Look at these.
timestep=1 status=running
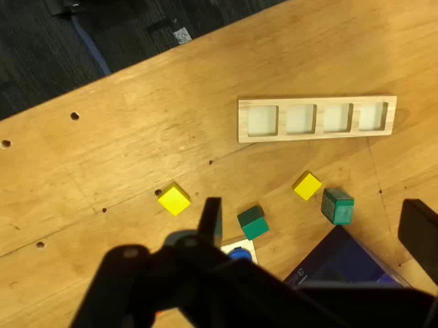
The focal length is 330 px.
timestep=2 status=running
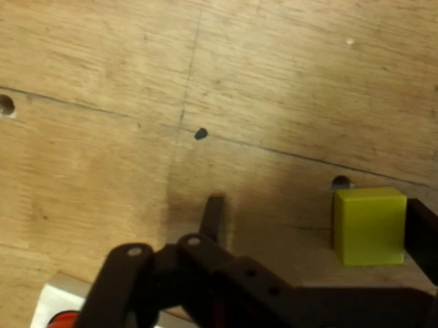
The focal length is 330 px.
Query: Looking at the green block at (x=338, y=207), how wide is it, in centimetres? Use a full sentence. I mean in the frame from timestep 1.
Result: Measured across, the green block at (x=338, y=207) comes to 4.4 cm.
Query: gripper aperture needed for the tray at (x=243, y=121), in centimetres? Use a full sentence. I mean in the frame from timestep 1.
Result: In reality, the tray at (x=243, y=121) is 5.4 cm wide.
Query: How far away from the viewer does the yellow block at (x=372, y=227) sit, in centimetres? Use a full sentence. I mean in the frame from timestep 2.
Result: The picture puts the yellow block at (x=372, y=227) at a depth of 14.5 cm.
